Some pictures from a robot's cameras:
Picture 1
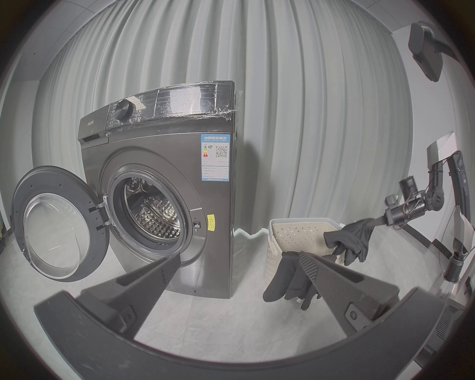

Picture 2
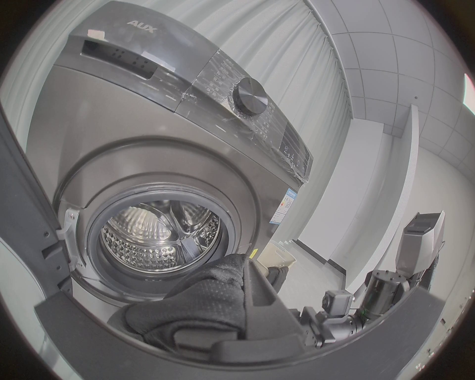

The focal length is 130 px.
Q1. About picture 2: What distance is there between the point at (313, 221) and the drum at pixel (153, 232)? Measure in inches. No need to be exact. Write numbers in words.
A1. Ninety-six inches.

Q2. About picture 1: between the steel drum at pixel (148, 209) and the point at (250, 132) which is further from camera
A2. The point at (250, 132).

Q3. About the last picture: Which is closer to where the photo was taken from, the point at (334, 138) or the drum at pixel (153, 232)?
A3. The drum at pixel (153, 232).

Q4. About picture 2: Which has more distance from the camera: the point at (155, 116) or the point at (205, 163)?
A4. The point at (205, 163).

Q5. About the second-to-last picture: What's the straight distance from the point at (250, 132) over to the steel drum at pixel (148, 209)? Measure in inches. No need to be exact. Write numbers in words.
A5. Thirty-one inches.

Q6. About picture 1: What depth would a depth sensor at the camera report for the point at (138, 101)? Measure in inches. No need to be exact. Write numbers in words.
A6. Nine inches.

